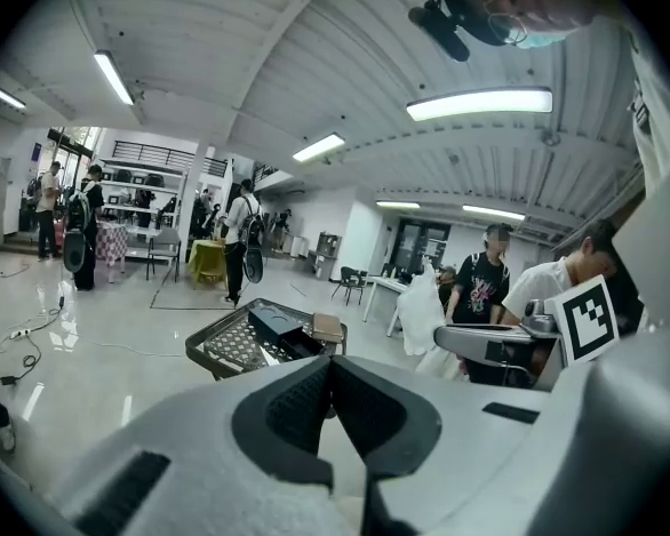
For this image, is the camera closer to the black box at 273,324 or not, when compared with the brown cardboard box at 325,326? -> yes
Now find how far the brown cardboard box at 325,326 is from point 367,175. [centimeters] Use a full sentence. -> The direct distance between point 367,175 and the brown cardboard box at 325,326 works out to 395cm.
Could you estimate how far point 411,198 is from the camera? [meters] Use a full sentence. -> Point 411,198 sits 4.05m from the camera.
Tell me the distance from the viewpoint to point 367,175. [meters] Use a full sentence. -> In camera coordinates, point 367,175 has a depth of 3.80m.
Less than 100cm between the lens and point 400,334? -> no
